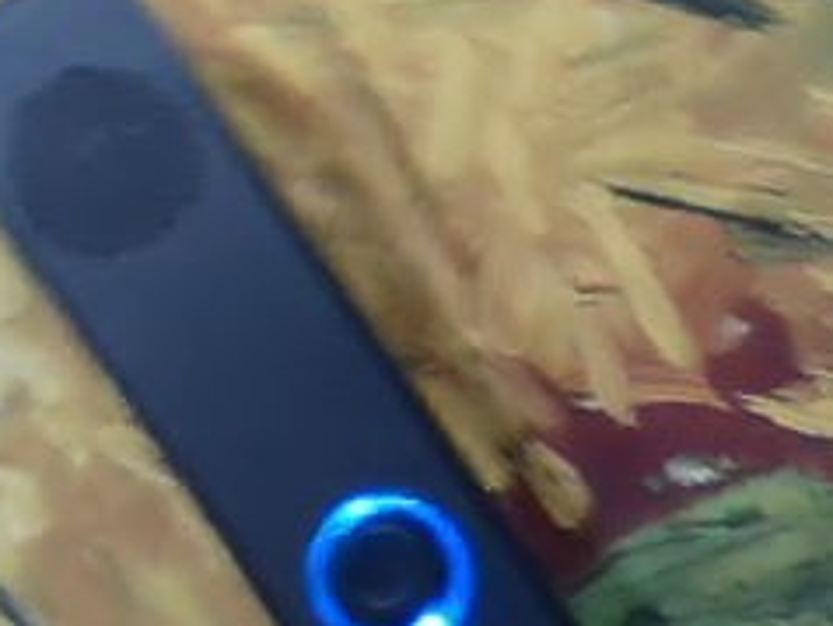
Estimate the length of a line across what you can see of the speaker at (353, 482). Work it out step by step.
Physical size ~ 5.4 cm
Endpoints: (238, 561), (435, 428)
Size in the image = sqrt((435 - 238)**2 + (561 - 428)**2) = 238 px
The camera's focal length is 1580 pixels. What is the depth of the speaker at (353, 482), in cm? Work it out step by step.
Distance = focal length * physical size / size in the image = 1580 * 5.4 / 238 = 35.8 cm
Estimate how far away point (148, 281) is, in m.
0.358
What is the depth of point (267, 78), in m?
0.417
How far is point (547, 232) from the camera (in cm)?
41.8
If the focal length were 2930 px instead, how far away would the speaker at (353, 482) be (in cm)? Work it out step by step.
Distance = focal length * physical size / size in the image = 2930 * 5.4 / 238 = 66.5 cm
